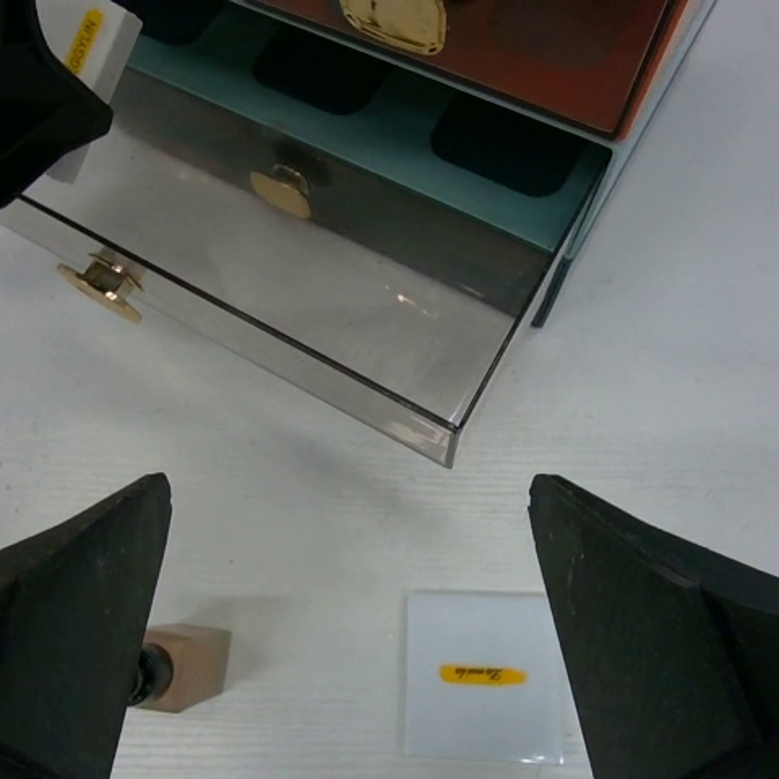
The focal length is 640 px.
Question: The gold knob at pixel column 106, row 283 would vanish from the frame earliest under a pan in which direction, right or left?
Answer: Right

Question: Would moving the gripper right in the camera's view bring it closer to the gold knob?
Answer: No

